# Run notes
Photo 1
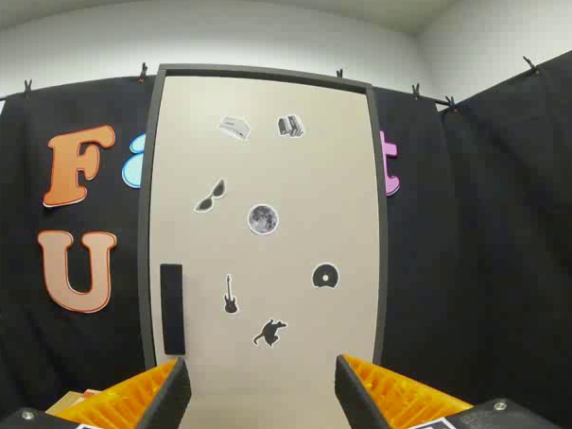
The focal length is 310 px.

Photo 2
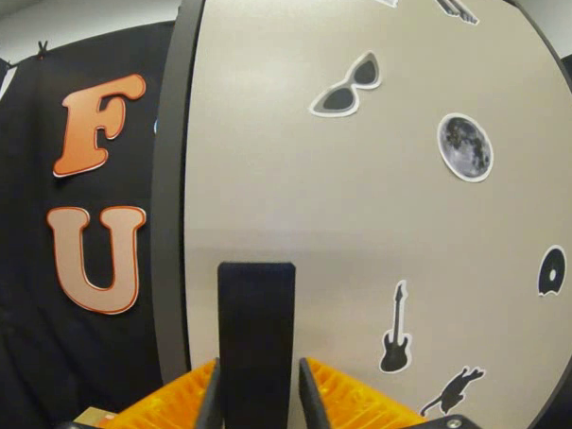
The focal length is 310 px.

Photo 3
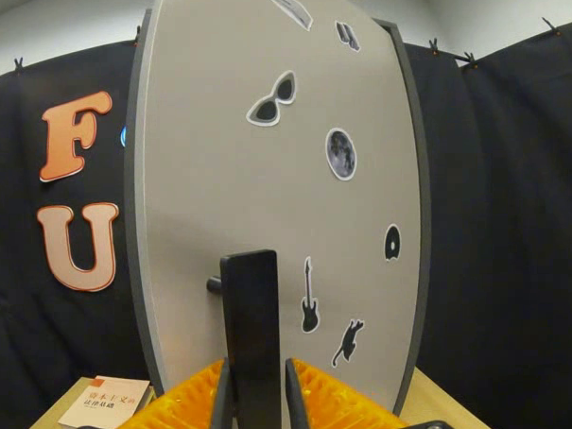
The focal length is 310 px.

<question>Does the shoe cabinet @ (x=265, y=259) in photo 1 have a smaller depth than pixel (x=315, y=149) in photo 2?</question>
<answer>No</answer>
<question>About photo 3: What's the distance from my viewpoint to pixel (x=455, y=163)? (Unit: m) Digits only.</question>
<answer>0.989</answer>
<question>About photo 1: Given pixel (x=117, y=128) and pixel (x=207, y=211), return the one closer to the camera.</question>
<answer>pixel (x=207, y=211)</answer>
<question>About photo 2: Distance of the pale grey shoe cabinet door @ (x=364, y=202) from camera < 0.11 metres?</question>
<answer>No</answer>
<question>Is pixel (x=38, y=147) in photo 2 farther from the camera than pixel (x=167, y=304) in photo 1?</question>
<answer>Yes</answer>
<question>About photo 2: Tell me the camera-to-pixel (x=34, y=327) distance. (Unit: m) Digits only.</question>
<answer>0.586</answer>
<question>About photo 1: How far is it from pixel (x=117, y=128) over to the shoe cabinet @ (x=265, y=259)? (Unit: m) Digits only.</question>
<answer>0.820</answer>
